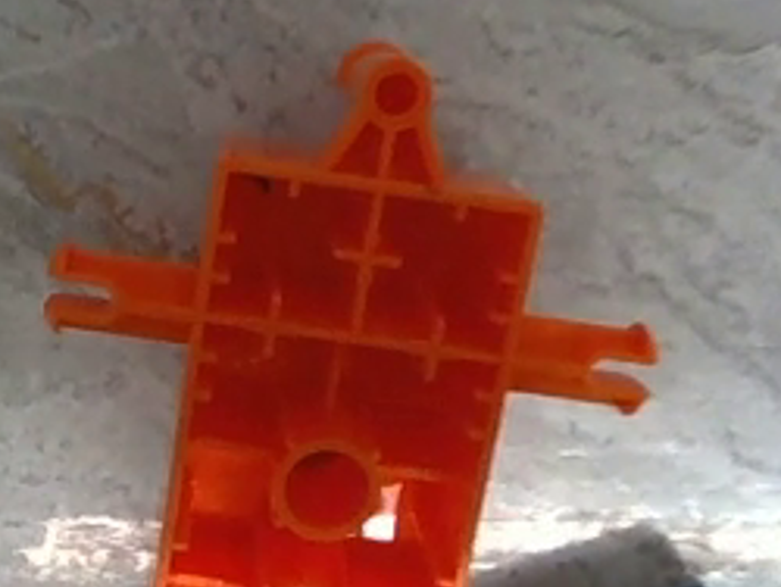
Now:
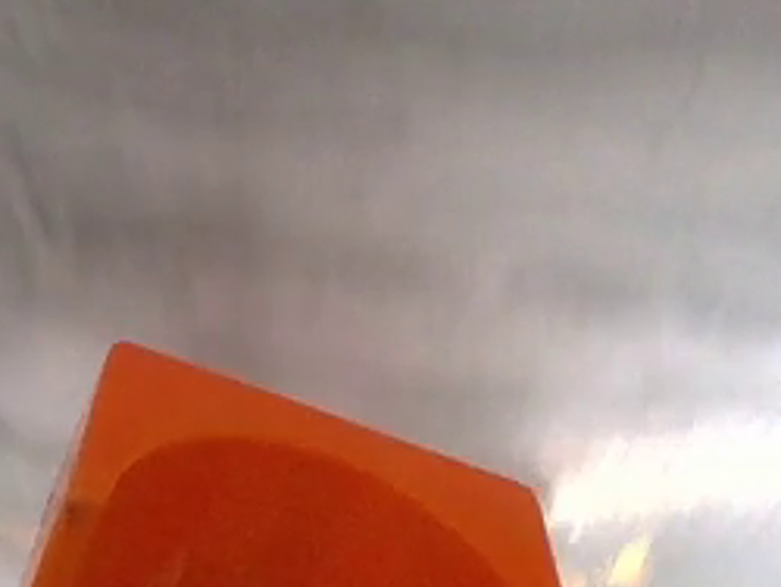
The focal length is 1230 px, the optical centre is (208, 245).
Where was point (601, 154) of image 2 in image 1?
out of view
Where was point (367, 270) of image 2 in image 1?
out of view
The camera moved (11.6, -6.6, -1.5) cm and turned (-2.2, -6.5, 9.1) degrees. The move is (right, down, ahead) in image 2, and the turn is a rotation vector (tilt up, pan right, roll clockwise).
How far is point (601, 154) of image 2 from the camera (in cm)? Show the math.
Match in image 1: out of view, so can't triangulate
Depth ≈ 12.3 cm
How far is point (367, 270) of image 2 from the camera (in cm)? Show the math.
Match in image 1: out of view, so can't triangulate
Depth ≈ 12.9 cm
